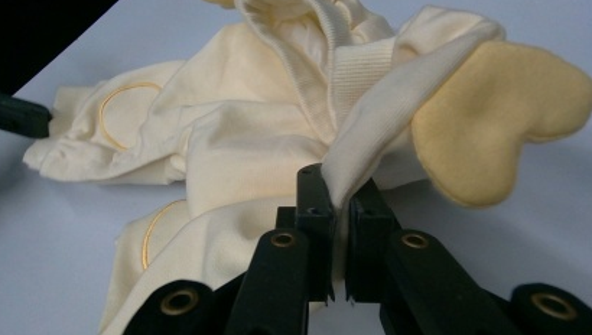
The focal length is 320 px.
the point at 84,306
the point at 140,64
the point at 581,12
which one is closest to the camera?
the point at 581,12

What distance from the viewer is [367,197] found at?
3.29 inches

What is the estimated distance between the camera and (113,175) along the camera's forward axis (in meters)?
0.225

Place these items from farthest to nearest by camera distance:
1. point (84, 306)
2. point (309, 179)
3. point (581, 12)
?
point (84, 306)
point (581, 12)
point (309, 179)

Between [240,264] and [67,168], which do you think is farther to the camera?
[67,168]

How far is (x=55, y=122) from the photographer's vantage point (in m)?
0.262

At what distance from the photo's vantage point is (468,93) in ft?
0.238

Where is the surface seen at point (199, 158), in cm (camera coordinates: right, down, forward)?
(-5.1, -0.5, 16.6)

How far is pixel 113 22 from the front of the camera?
0.439m

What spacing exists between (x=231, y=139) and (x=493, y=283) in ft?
0.465

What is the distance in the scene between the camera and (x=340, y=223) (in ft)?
0.285

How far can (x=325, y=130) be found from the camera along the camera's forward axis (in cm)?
15.0

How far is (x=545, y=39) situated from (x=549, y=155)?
80mm

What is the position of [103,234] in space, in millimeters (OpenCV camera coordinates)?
(-148, 52, 242)

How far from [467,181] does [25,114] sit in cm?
31.9

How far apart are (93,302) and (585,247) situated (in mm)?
279

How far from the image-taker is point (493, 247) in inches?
5.59

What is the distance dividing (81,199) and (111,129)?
0.082 metres

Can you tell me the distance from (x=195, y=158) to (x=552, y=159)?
0.179 metres

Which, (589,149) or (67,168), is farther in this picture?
(67,168)

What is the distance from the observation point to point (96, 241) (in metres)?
0.242

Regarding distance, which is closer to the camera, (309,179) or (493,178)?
(493,178)

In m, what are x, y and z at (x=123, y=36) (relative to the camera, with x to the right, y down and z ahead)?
(-0.223, -0.169, 0.404)
